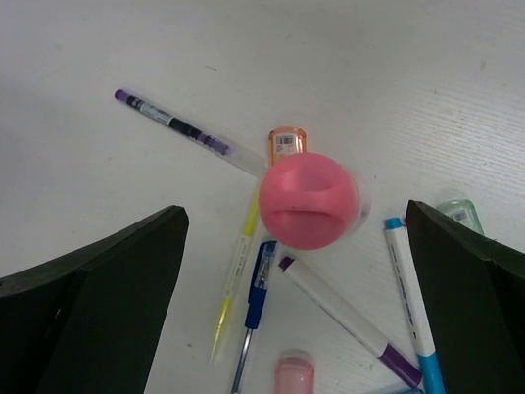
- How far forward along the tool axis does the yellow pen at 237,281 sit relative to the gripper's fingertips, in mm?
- Approximately 35 mm.
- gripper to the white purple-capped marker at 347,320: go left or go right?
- Easy: right.
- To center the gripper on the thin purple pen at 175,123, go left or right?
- The thin purple pen at 175,123? left.
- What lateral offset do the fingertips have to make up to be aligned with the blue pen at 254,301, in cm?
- It comes to 3.5 cm left.
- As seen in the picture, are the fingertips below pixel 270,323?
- No.
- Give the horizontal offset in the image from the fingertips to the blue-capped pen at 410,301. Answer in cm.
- Something like 7.3 cm right.
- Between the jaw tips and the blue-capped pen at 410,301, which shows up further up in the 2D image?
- In the 2D image, the jaw tips appear further up.
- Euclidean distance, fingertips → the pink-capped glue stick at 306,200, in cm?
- Around 0.7 cm, I'd say.
